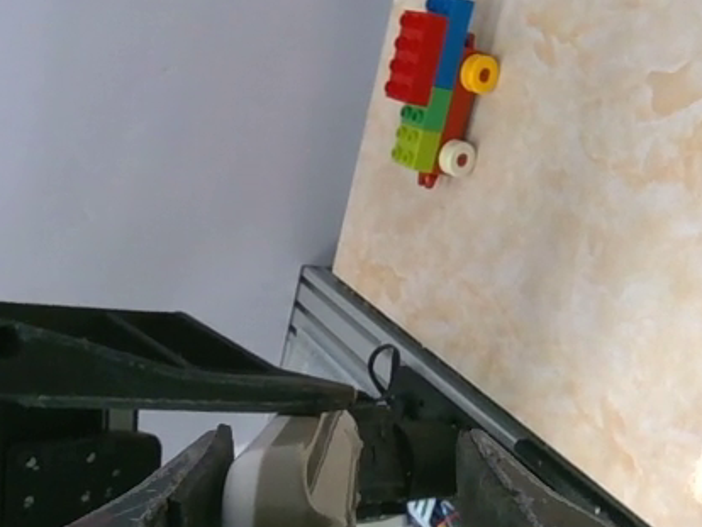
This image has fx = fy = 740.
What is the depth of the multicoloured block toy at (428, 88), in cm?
57.2
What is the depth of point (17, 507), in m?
0.19
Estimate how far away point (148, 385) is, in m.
0.17
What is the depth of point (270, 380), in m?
0.18
